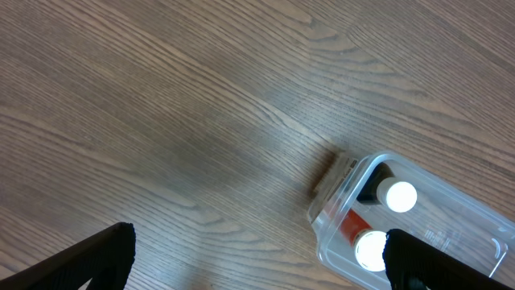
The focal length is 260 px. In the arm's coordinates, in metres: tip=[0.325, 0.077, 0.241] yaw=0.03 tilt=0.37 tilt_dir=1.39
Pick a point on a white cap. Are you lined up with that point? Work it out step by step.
White cap: at (396, 190)
Going straight down, the gripper lands at: (242, 154)
Offset right in the picture ~ 0.140 m
Offset up in the picture ~ -0.020 m
Picture right, in the arm's axes = (cos(yaw), sin(yaw)) = (cos(0.03), sin(0.03)) = (1.000, 0.030)
Picture up, in the arm's axes = (-sin(yaw), cos(yaw)) = (-0.030, 1.000)
Move = offset right * picture right + offset up * picture up = 0.140 * (1.000, 0.030) + (-0.020) * (-0.030, 1.000) = (0.141, -0.016) m
New position = tip + move = (0.325, 0.077) + (0.141, -0.016) = (0.466, 0.061) m
Length of the move = sqrt(0.141**2 + (-0.016)**2) = 0.142 m
Lined up (within 0.02 m)? 0.142 >= 0.02, so no
